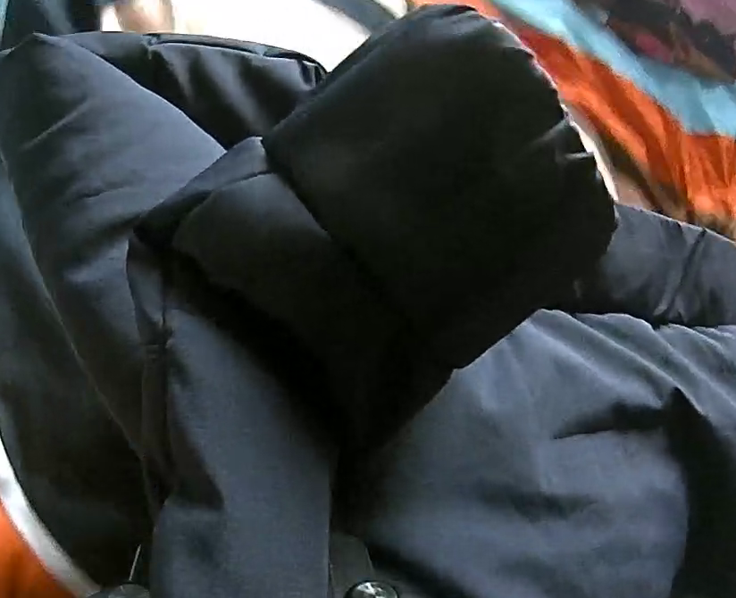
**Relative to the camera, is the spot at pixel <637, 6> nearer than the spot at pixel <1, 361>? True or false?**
false

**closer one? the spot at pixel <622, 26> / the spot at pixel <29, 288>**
Comparing the spot at pixel <622, 26> and the spot at pixel <29, 288>, the smaller distance from the camera belongs to the spot at pixel <29, 288>.

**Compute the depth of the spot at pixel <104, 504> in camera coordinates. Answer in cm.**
By my estimate, the spot at pixel <104, 504> is 22.0 centimeters from the camera.

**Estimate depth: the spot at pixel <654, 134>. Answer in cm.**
The spot at pixel <654, 134> is at a depth of 85.8 centimeters.

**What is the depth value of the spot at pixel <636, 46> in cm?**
Seen from the camera, the spot at pixel <636, 46> lies at a depth of 99.0 centimeters.

